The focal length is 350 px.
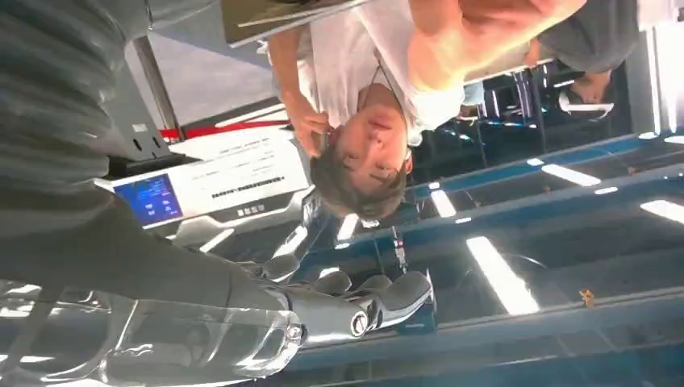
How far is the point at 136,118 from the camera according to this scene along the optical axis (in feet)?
4.406

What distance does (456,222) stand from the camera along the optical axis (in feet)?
15.656

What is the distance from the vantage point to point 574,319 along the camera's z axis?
243.5cm

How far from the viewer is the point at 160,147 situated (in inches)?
55.31

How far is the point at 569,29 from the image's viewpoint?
5.469 ft

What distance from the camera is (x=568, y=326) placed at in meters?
2.449

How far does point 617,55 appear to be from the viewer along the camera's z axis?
174.2 centimetres

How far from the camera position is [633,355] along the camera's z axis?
6.843ft

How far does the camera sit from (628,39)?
5.712 ft

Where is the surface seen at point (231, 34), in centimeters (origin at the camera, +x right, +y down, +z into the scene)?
(-9.0, -13.0, 27.8)
